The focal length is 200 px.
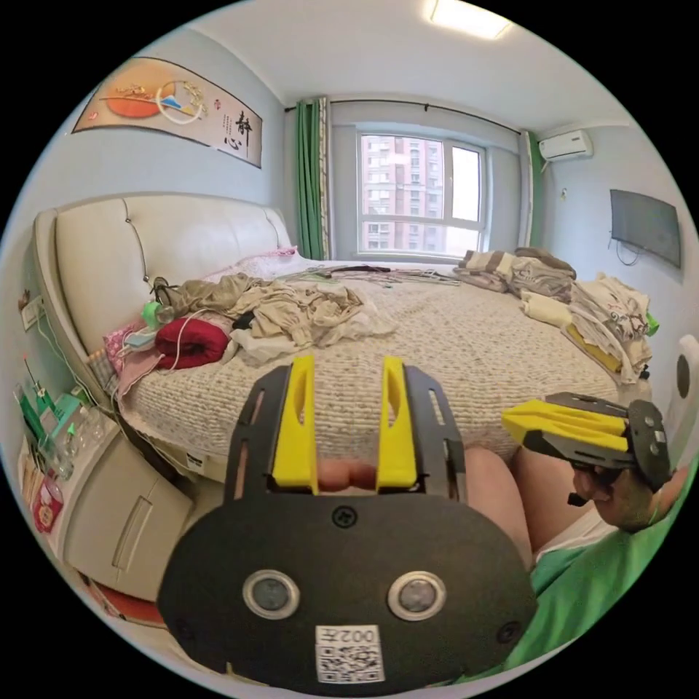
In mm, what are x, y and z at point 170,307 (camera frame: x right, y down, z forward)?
(-492, -134, 418)

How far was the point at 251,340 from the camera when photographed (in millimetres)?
405

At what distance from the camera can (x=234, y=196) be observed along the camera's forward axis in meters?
1.103

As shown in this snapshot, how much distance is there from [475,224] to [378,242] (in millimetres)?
1464

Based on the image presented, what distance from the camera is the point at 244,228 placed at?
110.3cm

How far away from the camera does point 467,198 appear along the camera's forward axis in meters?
2.087

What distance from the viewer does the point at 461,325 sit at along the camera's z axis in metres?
0.583

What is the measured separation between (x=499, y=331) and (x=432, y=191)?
2713 millimetres

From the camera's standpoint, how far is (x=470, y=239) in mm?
2395

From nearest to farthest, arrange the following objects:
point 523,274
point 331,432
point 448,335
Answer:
point 331,432 < point 448,335 < point 523,274

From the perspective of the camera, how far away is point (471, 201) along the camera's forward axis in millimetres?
2098

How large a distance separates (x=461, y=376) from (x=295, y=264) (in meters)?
1.621

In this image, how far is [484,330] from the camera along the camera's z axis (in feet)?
1.802

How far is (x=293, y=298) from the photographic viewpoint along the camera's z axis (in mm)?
524

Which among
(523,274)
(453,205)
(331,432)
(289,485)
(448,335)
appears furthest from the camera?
(453,205)

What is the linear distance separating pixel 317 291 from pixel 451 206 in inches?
110.39

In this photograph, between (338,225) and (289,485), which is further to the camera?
(338,225)

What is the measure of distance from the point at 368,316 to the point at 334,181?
258.1 centimetres

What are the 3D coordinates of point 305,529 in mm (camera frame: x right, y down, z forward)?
(-12, 46, 42)

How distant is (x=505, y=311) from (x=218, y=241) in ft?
4.733

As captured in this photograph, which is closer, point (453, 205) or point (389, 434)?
point (389, 434)

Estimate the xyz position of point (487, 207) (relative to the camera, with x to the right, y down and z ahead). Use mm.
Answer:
(1887, -2089, 2046)

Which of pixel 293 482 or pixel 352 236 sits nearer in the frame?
pixel 293 482
